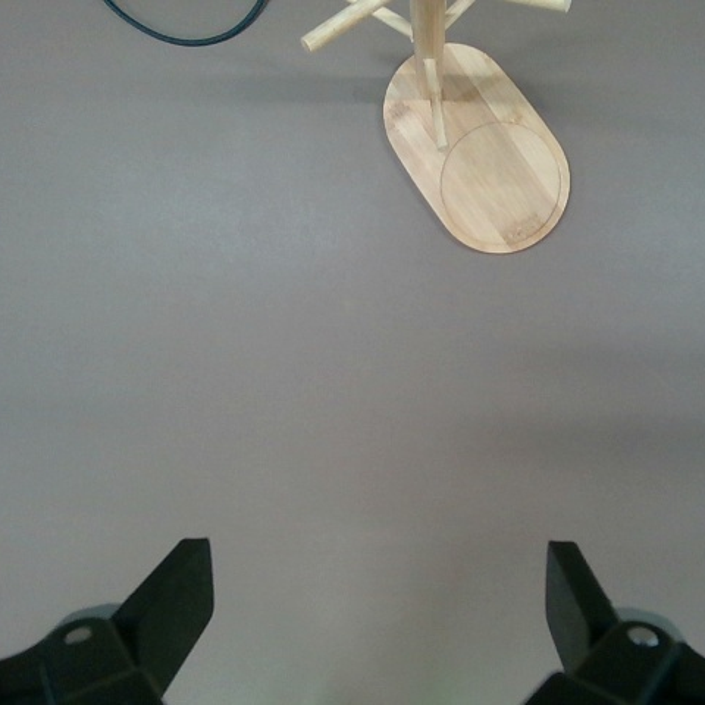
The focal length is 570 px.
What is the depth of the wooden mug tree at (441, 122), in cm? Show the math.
Real size ≈ 12.9 cm
Opposite edges: (398, 156), (503, 74)
Size in the image = √((503 − 398)² + (156 − 74)²) = 133 px
Depth = focal length × real size ÷ size in the image = 570 × 12.9 ÷ 133 = 55.3 cm
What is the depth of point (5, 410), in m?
0.625
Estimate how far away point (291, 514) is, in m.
0.634
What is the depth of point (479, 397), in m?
0.609
